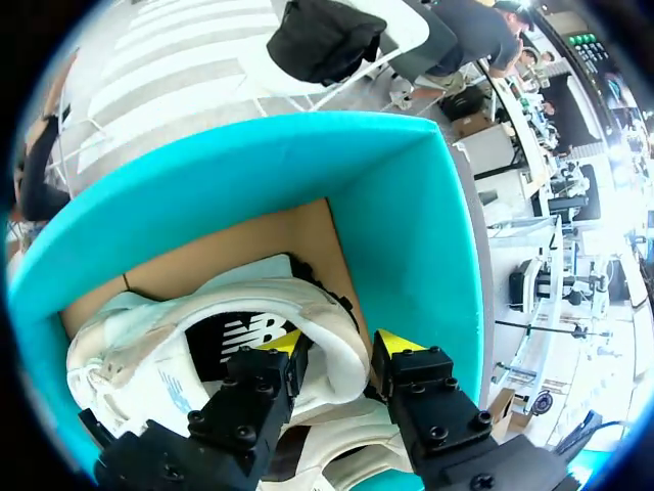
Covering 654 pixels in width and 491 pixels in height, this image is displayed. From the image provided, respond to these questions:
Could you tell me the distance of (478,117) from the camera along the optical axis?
136.7 cm

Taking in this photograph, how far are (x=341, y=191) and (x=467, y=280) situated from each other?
0.388 feet

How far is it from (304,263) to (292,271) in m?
0.015

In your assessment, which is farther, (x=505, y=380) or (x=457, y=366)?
(x=505, y=380)

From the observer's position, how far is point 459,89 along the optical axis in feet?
2.982

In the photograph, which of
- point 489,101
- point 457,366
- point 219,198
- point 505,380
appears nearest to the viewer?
point 219,198

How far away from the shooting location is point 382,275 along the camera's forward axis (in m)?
0.163

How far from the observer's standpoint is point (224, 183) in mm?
71

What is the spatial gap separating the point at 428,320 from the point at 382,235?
2.62 inches

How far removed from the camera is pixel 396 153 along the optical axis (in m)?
0.105

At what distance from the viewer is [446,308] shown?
115 millimetres

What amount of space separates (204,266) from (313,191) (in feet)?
0.355

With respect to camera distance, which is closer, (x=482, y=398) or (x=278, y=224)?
(x=278, y=224)

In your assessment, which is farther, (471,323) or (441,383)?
(471,323)

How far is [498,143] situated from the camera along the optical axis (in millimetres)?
1290

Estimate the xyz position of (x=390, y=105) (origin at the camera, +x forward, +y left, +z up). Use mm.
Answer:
(1200, -339, 997)

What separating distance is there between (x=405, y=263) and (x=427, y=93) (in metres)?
1.428

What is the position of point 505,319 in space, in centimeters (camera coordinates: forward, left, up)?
(202.7, -206.0, -85.3)

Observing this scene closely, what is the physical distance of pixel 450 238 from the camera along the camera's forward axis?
9.9 cm

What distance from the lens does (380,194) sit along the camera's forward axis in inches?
5.19

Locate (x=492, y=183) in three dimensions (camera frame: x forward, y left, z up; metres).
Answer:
(1.509, -1.345, 0.608)

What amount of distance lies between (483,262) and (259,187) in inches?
16.01

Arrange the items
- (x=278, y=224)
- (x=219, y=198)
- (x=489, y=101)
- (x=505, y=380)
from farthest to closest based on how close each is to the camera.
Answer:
1. (x=505, y=380)
2. (x=489, y=101)
3. (x=278, y=224)
4. (x=219, y=198)
